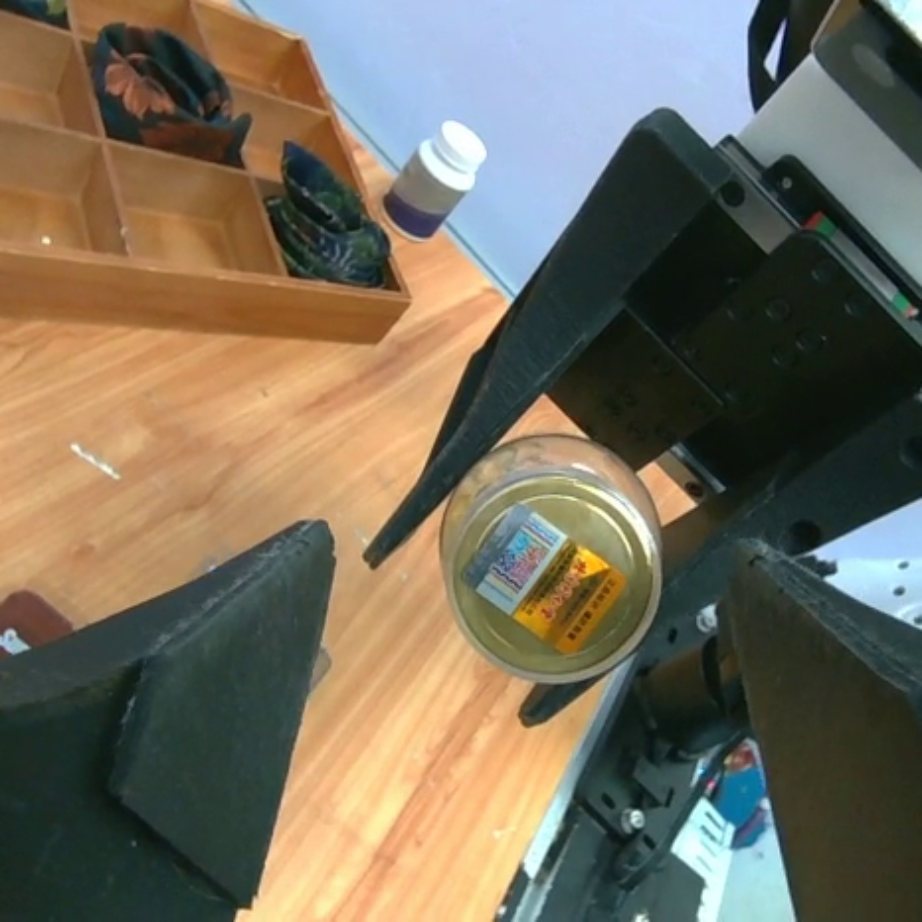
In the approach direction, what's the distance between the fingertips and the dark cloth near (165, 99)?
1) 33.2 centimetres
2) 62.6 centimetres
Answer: 1)
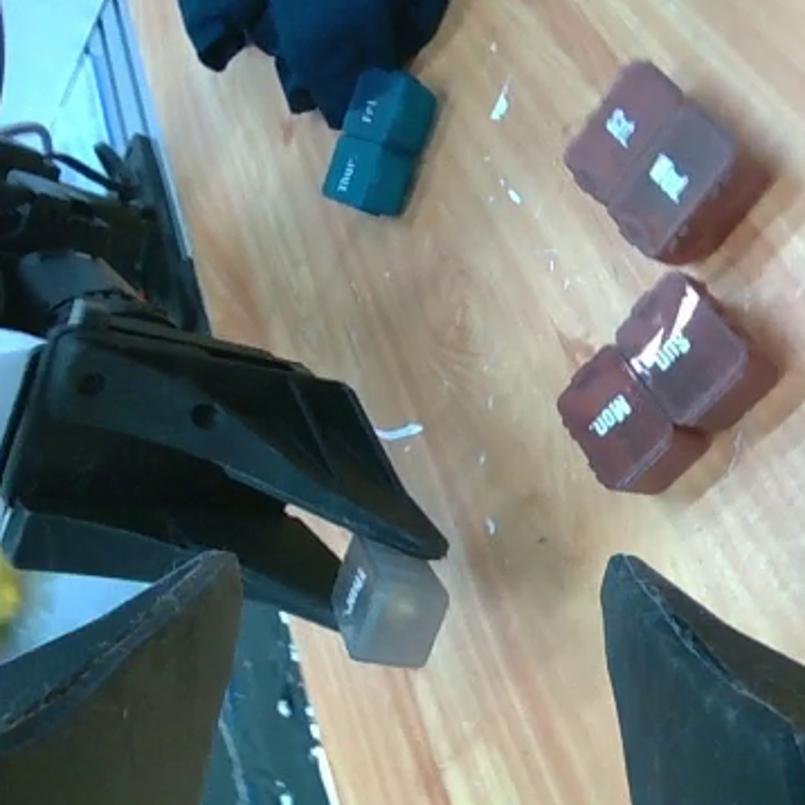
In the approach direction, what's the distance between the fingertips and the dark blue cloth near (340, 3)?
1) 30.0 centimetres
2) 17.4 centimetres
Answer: 1)
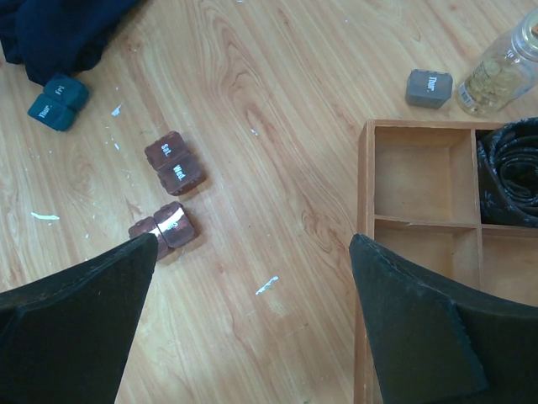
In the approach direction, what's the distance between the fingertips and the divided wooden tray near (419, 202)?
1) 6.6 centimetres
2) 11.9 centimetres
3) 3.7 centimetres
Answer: 2)
